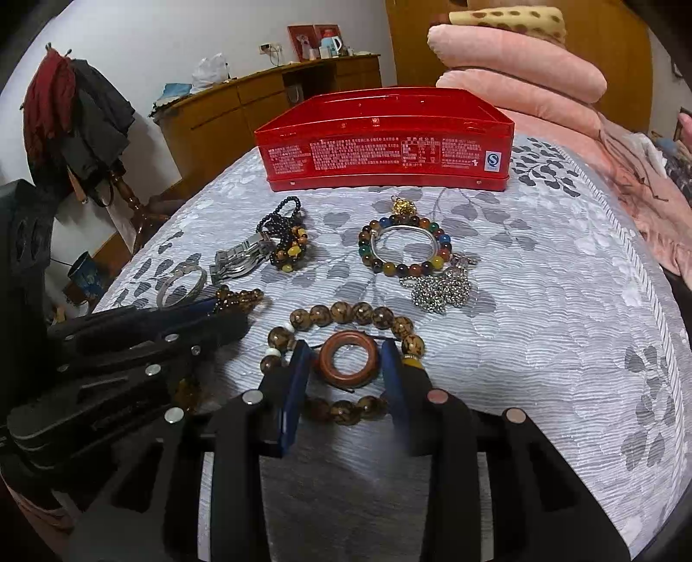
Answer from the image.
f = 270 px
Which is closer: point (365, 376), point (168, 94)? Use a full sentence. Comparing point (365, 376) and point (168, 94), the smaller distance from the camera belongs to point (365, 376).
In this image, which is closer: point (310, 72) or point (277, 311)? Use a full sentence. Comparing point (310, 72) with point (277, 311), the nearer to the camera is point (277, 311).
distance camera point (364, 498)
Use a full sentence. Measured from the camera, point (364, 498) is 8.2 cm away.
